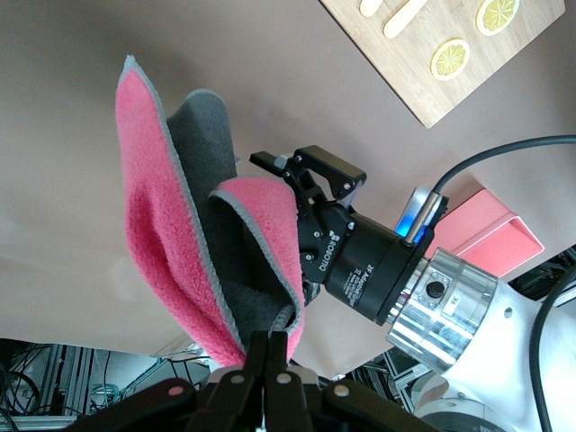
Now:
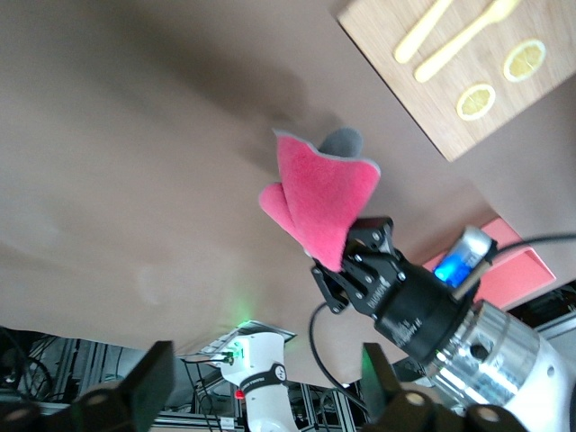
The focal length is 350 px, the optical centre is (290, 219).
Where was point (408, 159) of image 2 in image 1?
[384, 127]
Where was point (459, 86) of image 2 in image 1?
[432, 43]
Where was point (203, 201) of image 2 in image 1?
hidden
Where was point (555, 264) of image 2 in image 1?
[544, 234]
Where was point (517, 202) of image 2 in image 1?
[500, 171]
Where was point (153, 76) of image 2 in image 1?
[97, 41]
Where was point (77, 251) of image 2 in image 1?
[38, 246]
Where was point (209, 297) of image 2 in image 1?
hidden
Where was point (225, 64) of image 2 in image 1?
[176, 24]
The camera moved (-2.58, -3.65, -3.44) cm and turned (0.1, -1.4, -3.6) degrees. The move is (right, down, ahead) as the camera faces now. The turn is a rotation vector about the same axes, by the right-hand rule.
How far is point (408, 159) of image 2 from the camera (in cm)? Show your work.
Same point in image 1: (384, 127)
Lens distortion: small
Without the rotation = (384, 127) rotated by (-0.1, 1.4, 3.6) degrees = (399, 133)
Parallax in y = 133 - 159 = -26 px
Pixels from centre = 133 - 219 = -86 px
Depth = (focal length × move down - pixels from centre × move ahead) / parallax = (350 × (-3.65) - (-86) × (-3.44)) / (-26) = (-1277.5 - 295.84) / (-26) = -1573.34 / (-26) = 60.5 cm
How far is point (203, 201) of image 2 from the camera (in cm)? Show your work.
Same point in image 1: hidden, so can't triangulate
Depth by eye ≈ 59.9 cm
